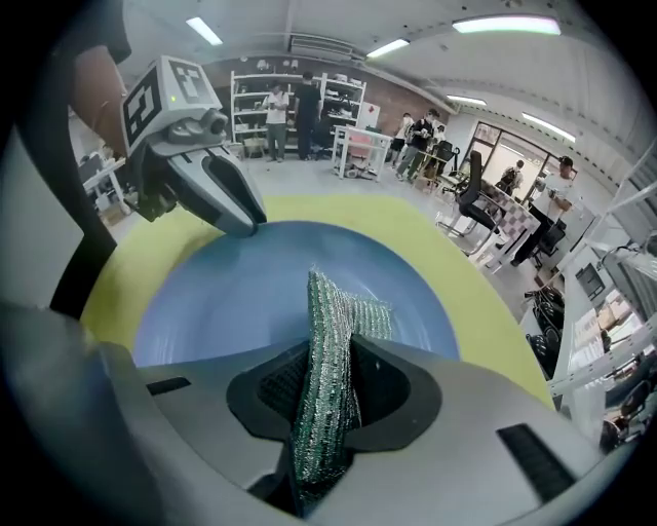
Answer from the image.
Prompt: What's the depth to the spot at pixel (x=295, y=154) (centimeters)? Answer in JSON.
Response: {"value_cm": 325.3}

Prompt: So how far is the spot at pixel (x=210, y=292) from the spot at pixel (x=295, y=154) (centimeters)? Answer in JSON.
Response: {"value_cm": 416.2}

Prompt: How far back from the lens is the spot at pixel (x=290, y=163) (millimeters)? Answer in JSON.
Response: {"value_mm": 2747}

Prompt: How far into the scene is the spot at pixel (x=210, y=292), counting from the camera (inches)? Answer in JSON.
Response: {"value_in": 4.7}

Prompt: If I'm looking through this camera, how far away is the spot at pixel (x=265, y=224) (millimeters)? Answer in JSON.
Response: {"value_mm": 160}

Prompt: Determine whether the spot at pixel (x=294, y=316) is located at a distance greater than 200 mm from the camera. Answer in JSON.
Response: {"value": false}

